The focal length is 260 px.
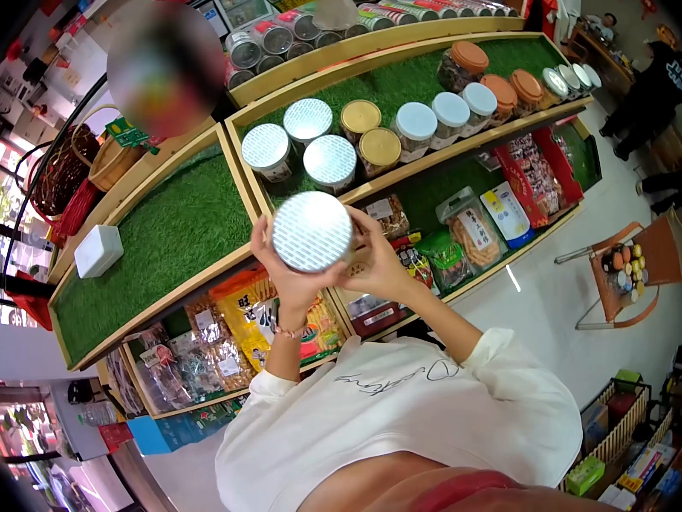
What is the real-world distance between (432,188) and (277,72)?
67.8 centimetres

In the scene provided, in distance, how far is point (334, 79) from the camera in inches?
21.56

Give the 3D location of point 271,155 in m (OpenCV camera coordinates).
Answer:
(-0.136, -0.192, 0.466)

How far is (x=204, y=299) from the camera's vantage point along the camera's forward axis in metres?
0.891

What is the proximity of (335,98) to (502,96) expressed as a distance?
39.4 cm

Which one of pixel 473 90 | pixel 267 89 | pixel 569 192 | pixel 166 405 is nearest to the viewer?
pixel 473 90

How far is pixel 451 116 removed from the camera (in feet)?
1.271

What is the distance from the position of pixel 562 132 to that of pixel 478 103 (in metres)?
1.082

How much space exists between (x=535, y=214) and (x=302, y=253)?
3.097ft

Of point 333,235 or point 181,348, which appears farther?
point 181,348

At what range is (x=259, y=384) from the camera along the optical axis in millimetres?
393

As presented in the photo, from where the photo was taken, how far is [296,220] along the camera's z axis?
0.312m

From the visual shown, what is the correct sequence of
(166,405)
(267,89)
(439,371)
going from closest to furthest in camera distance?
(439,371) < (267,89) < (166,405)

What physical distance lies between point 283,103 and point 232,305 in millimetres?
653

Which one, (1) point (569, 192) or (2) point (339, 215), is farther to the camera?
(1) point (569, 192)

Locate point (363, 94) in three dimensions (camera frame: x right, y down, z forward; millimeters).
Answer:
(51, -396, 550)

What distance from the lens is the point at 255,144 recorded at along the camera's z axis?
45.9 cm

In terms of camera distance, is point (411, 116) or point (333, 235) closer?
point (333, 235)

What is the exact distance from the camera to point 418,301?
35.5 centimetres

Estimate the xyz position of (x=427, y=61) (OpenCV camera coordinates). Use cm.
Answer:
(23.2, -53.4, 53.9)

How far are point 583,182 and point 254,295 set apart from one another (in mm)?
1671

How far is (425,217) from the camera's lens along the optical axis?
910 millimetres

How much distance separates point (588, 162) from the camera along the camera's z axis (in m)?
0.891
